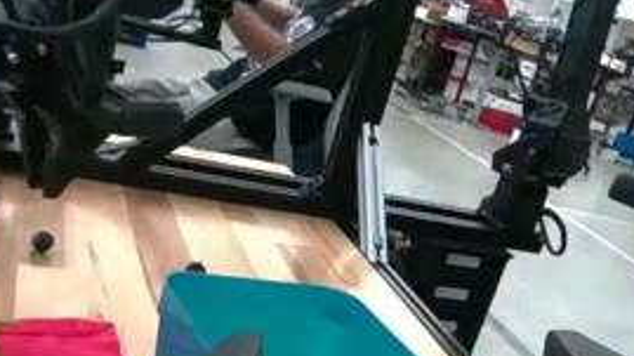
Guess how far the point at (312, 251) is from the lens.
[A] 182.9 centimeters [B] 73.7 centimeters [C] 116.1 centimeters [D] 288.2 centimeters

B

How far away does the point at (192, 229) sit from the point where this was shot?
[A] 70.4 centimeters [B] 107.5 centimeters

A

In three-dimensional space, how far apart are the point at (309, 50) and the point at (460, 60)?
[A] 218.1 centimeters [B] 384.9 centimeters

B

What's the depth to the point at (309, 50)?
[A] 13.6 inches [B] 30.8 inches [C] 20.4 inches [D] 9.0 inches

B

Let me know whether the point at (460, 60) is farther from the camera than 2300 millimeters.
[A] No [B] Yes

B

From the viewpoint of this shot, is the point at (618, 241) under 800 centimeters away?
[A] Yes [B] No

A

